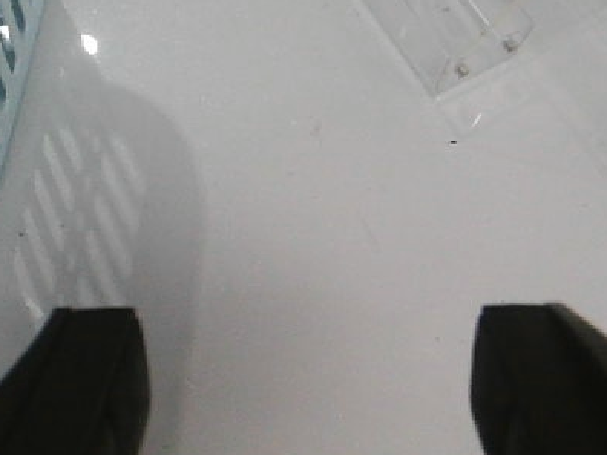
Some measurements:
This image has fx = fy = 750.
> Depth of the spot at [213, 340] from the viewer in centimetres? Round it.
Roughly 35 centimeters from the viewpoint.
> Work out how far the spot at [250, 92] is from the camera's viewpoint. Give it in centimetres. Round it.
The spot at [250, 92] sits about 39 centimeters away.
> If I'm looking through this camera, how far away is the spot at [589, 140] in centimetres? Round it.
39 centimeters.
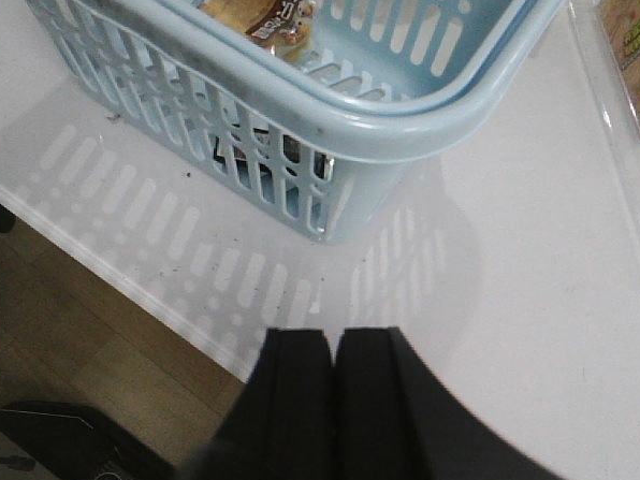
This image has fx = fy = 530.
> Depth of the spot at [248, 169] from the viewer in centimetres? Round it.
Roughly 33 centimeters from the viewpoint.
> Work out how far the spot at [324, 11] is from the camera's viewpoint. Give it in centimetres. Round it.
The spot at [324, 11] sits about 43 centimeters away.
> If I'm looking through this camera, how far away is the spot at [164, 160] in centimetres? Round it.
39 centimeters.
